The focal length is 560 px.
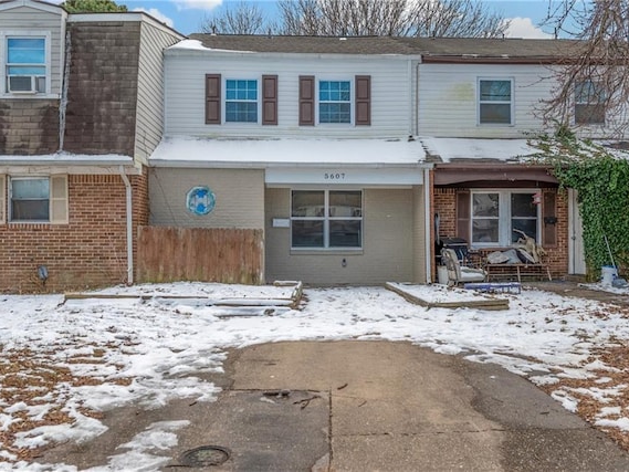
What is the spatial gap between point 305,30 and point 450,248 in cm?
1942

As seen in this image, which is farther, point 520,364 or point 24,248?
point 24,248

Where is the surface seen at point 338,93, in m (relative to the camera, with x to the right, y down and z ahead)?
(0.62, -3.65, 14.37)

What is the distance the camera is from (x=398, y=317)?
28.7 ft

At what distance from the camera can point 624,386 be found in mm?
5073

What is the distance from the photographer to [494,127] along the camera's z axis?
568 inches

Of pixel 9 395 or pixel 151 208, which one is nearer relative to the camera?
pixel 9 395

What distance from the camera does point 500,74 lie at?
1447 centimetres

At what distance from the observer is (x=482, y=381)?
5.30m

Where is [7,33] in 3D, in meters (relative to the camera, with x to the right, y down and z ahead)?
(-6.64, -4.37, 12.13)

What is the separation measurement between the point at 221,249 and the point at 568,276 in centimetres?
851

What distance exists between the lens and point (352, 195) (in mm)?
14509

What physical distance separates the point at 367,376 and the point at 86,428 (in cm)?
260

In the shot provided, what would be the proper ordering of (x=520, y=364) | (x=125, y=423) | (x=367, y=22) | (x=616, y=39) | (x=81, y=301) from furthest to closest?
(x=367, y=22)
(x=81, y=301)
(x=616, y=39)
(x=520, y=364)
(x=125, y=423)

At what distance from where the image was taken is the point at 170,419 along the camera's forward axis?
14.1 ft

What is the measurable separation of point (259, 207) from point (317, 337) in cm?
616

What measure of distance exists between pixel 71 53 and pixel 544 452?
12207mm

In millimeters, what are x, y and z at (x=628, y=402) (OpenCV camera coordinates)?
(2577, 1370, 4608)

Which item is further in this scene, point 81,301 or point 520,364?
point 81,301

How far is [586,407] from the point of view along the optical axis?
14.9 ft

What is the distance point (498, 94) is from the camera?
47.6ft

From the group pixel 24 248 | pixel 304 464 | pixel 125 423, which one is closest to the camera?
pixel 304 464

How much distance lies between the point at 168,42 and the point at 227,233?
18.9 ft
